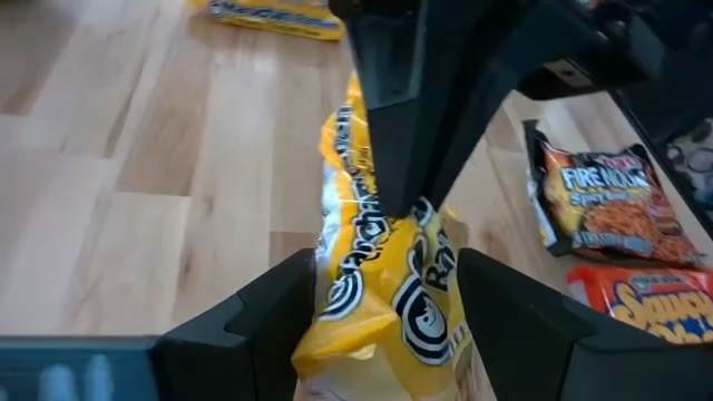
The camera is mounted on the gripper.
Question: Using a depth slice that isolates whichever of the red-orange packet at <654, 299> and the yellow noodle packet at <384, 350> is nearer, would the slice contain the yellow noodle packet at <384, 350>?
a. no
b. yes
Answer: b

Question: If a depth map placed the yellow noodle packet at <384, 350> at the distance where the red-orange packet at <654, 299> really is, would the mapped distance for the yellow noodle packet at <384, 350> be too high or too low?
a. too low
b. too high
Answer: b

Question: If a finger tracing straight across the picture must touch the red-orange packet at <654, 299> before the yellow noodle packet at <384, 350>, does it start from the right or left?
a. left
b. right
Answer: b

